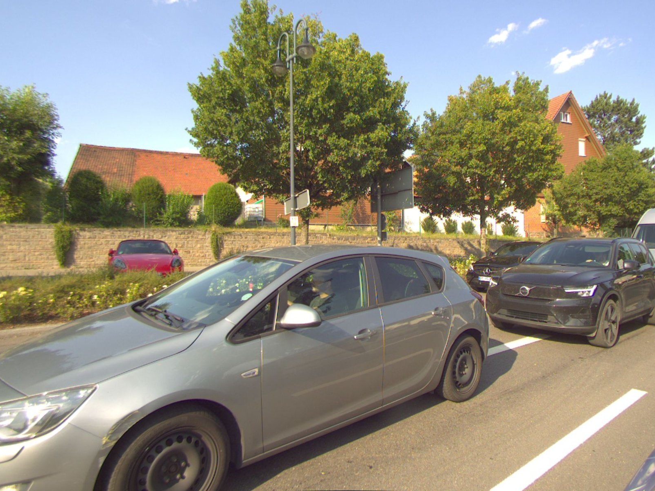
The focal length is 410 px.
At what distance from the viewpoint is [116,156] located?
4039 cm

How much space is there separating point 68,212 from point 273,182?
13.5 m

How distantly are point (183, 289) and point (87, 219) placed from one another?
66.6 ft

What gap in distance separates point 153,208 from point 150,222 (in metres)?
0.86

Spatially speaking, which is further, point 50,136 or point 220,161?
point 50,136

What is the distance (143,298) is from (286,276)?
1.49m

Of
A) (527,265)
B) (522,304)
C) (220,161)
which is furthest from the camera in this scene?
(220,161)

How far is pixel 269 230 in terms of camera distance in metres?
23.1

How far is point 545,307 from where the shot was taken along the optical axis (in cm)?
584

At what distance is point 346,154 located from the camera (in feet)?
38.3

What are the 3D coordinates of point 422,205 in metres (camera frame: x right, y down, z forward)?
(4.89, -1.97, 20.55)

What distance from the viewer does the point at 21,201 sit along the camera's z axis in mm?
20087

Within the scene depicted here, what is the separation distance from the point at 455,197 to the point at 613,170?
12.1 meters

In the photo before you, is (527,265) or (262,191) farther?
(262,191)

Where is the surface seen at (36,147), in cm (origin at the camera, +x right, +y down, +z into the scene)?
(-1295, -423, 1878)

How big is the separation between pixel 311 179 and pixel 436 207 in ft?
24.3

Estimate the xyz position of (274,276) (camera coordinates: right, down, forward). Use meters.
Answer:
(-0.38, 0.22, 2.94)

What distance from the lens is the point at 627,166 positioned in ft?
71.4

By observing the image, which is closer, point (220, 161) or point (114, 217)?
point (220, 161)

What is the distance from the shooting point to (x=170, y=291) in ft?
11.7

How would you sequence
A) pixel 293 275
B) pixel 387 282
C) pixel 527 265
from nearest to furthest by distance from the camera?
pixel 293 275 → pixel 387 282 → pixel 527 265

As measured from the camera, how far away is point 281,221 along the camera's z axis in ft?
85.9

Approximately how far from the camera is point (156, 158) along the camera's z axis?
41.8 metres
